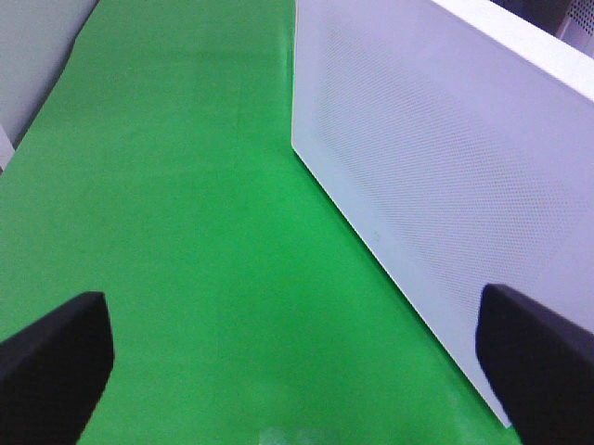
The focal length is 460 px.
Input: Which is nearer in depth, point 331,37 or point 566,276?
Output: point 566,276
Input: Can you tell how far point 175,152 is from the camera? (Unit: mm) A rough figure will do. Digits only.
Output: 525
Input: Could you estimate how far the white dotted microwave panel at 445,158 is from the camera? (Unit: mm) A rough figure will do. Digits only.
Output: 288
